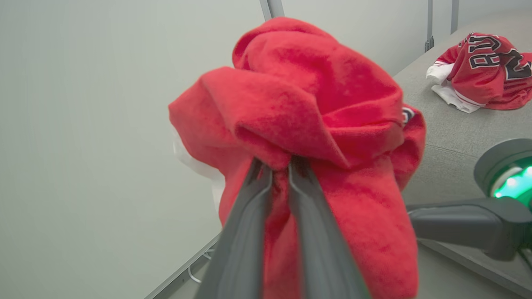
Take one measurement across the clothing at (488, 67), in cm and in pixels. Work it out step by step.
Real size ~ 13.3 cm
Opposite edges: (469, 113), (501, 36)
Apparent size = sqrt((501 - 469)**2 + (113 - 36)**2) = 83 px
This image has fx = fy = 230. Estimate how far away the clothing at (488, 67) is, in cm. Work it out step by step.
Depth = focal length * real size / apparent size = 230 * 13.3 / 83 = 36.9 cm
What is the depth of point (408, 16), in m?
1.184
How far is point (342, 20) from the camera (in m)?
0.861
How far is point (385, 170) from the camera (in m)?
0.093
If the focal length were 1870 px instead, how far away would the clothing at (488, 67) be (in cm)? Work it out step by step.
Depth = focal length * real size / apparent size = 1870 * 13.3 / 83 = 299.7 cm
